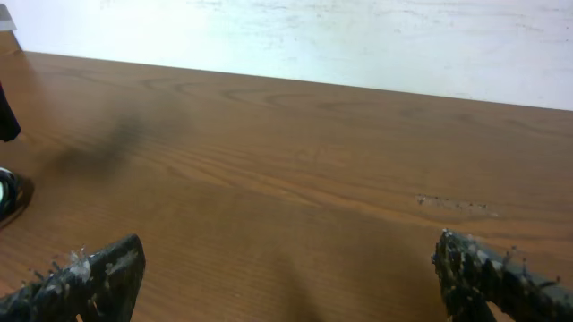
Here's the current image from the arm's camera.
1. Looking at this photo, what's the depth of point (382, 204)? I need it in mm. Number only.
315
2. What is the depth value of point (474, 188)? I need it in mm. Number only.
334
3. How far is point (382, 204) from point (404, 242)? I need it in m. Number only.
0.051
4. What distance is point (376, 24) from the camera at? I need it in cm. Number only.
49.8
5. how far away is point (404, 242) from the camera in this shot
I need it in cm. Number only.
27.5
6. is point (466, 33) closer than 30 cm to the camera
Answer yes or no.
No
